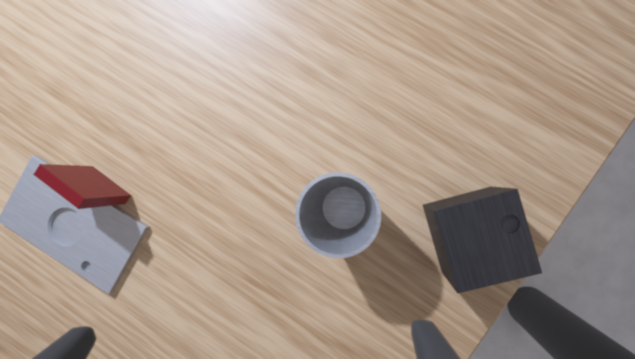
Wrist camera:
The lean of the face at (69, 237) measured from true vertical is 90°.
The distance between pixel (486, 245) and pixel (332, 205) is 14.2 cm.
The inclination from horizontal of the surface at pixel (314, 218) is 83°.
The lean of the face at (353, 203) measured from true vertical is 90°.
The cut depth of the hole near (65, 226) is 0.5 cm.
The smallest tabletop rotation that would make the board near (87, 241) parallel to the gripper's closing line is 32°.
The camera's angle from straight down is 7°.
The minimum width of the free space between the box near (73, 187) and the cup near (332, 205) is 18.1 cm.
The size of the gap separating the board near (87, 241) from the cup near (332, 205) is 17.0 cm.
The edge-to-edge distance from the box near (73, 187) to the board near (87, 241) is 0.6 cm.
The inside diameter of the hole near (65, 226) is 3.9 cm.
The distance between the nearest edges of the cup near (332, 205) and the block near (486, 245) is 4.0 cm.
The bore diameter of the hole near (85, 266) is 1.1 cm.
